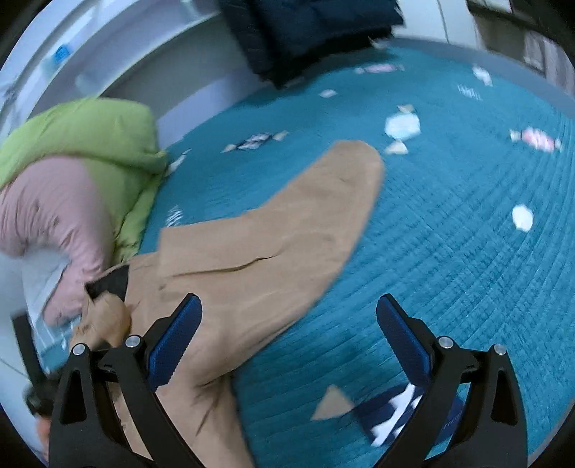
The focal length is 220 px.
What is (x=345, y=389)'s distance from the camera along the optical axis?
135 millimetres

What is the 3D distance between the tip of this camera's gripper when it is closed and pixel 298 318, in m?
0.06

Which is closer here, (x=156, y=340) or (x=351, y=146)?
(x=156, y=340)

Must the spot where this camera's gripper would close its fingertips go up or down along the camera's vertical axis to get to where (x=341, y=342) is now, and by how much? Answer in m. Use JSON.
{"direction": "down", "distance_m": 0.046}

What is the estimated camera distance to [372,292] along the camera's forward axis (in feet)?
0.57

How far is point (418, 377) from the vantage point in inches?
2.48

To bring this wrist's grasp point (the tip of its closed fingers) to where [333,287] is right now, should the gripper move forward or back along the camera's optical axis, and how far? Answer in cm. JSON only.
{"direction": "forward", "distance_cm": 6.1}

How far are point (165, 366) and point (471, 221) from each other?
255mm

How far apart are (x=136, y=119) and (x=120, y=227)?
29.5 cm

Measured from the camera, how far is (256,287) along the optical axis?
20.1cm

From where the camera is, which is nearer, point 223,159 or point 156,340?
point 156,340

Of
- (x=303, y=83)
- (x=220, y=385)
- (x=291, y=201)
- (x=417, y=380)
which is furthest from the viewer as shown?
(x=303, y=83)

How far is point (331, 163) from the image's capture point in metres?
0.27

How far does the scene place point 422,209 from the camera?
0.649 feet

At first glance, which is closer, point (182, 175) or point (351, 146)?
point (351, 146)

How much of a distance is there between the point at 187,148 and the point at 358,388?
75.7 centimetres

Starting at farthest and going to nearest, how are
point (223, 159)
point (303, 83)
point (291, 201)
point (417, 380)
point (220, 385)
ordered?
point (303, 83)
point (223, 159)
point (291, 201)
point (220, 385)
point (417, 380)

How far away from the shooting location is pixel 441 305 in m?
0.14

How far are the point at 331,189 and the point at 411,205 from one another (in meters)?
0.09

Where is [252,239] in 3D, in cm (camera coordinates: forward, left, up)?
(23.4, 4.0, -0.2)

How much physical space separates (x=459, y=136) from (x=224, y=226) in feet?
1.14

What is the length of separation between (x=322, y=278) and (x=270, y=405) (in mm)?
120

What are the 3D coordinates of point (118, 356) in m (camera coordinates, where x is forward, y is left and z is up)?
(0.054, 0.062, -0.043)

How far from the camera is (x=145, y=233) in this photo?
1.355ft

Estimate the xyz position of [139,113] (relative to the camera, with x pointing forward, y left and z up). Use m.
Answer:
(0.444, 0.414, 0.338)

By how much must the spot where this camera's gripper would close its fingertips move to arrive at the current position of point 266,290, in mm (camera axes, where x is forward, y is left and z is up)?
(68, 22, -11)

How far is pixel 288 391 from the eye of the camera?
0.15 m
